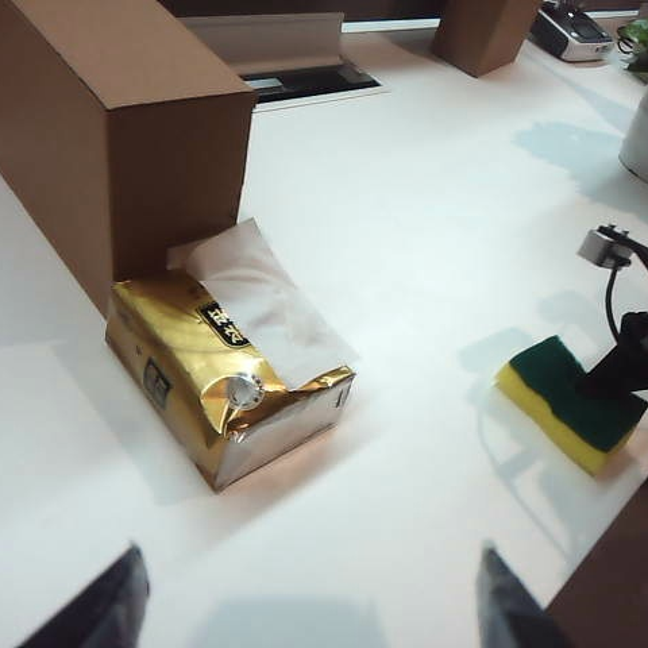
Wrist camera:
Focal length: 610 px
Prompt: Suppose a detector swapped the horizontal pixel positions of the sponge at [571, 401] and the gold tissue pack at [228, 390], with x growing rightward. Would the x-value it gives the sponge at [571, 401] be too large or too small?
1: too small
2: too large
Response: 1

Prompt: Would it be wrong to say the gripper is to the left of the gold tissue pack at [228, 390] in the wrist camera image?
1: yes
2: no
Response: 1

